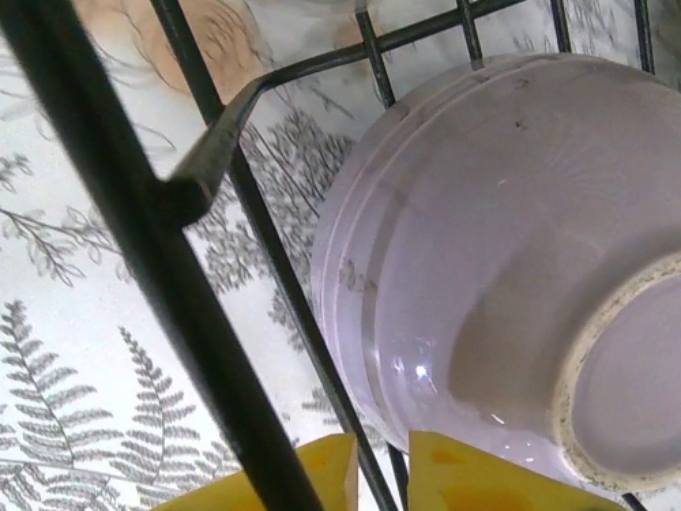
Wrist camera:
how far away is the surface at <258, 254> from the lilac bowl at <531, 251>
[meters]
0.093m
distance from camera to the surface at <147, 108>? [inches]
Close to 5.7in.
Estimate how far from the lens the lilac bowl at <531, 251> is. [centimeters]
About 8.8cm from the camera.
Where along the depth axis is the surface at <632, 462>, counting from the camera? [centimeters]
It's roughly 9.8cm from the lens.
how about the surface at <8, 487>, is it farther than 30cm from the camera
no
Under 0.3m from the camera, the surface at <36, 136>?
yes
